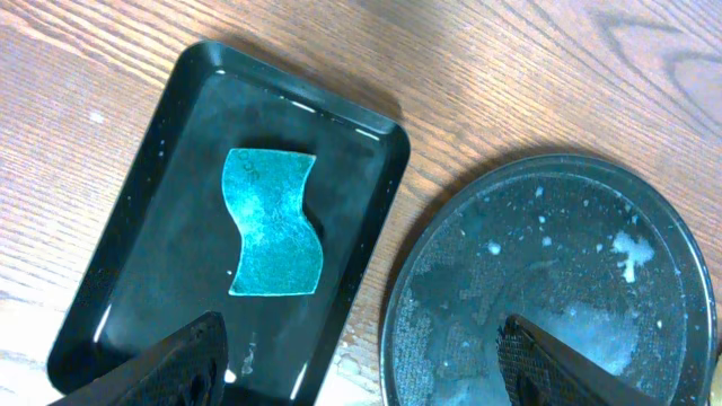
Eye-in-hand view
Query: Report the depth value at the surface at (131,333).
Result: 0.290 m.
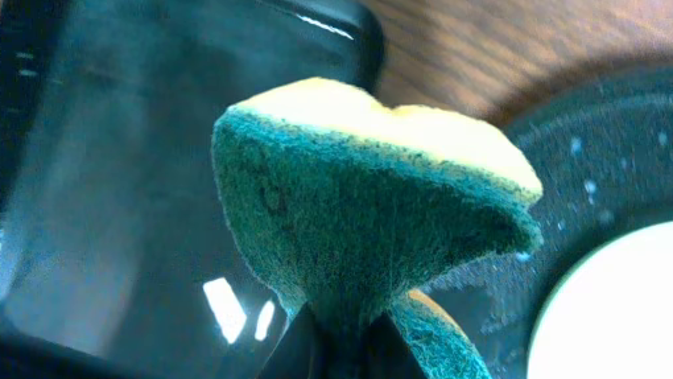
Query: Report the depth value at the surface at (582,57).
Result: 0.255 m.
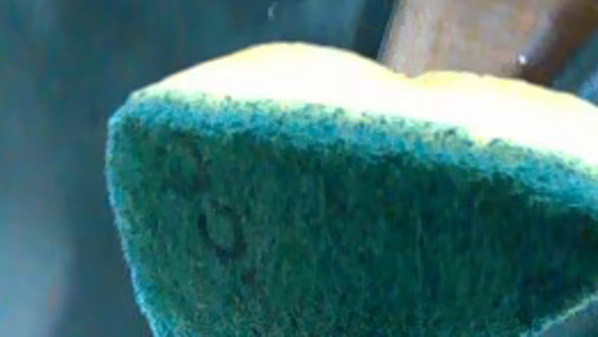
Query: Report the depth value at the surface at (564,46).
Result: 0.262 m.
